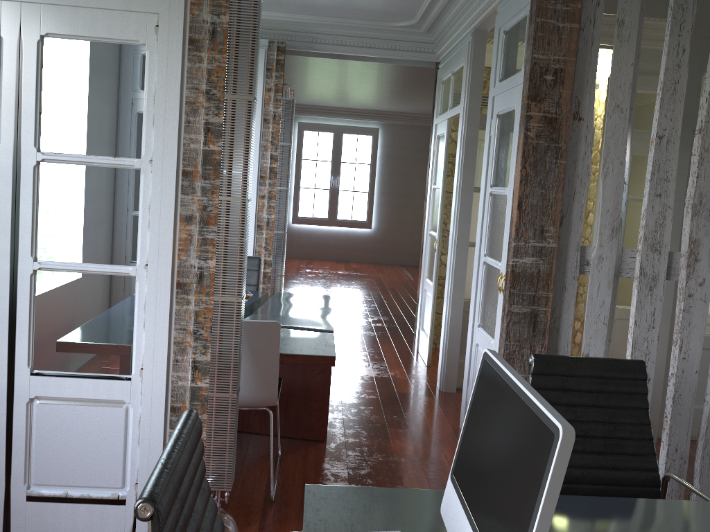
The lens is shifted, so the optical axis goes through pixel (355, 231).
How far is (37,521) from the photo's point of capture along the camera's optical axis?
2.52m

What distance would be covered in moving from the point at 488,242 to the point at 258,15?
2090 millimetres

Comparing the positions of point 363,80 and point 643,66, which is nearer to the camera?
point 643,66

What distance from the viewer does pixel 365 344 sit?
19.8ft

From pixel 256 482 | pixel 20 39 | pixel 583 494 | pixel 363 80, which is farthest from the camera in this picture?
pixel 363 80

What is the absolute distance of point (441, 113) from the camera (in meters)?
5.66

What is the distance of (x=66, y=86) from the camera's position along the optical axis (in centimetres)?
240

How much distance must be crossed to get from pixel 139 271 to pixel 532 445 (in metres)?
1.83

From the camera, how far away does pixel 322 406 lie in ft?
12.2

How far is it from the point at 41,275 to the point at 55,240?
0.50 feet

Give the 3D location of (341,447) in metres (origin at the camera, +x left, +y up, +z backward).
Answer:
(0.08, -1.29, -3.67)

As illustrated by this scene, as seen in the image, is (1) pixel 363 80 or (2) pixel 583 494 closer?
(2) pixel 583 494

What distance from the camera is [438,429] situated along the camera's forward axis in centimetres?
405

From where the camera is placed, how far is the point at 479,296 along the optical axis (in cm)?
388

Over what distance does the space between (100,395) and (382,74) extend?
6.25 m

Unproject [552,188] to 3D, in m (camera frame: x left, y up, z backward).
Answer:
(-0.77, 0.17, -2.41)

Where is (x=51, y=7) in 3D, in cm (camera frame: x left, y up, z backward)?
(117, 86, -236)

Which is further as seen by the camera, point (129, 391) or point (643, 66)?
point (643, 66)

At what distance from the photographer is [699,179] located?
2.48m

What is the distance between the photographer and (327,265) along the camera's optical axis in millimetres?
11448

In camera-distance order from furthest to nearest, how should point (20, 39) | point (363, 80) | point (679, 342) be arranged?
point (363, 80)
point (679, 342)
point (20, 39)

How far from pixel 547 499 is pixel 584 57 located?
1904 millimetres

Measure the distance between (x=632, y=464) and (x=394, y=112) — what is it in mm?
10263
